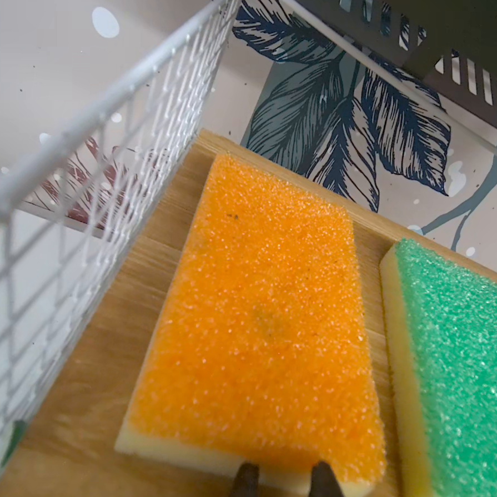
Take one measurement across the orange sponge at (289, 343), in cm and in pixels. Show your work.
Actual size ≈ 6.7 cm
Edges: (165, 300), (372, 372)
Apparent size = √((372 − 165)² + (372 − 300)²) = 219 px
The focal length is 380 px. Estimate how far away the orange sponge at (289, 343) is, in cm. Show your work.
Depth = focal length × actual size ÷ apparent size = 380 × 6.7 ÷ 219 = 11.6 cm
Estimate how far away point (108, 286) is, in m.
0.126
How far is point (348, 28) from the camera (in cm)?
20.8
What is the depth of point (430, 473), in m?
0.113
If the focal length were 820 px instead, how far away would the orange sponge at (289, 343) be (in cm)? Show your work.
Depth = focal length × actual size ÷ apparent size = 820 × 6.7 ÷ 219 = 25.1 cm
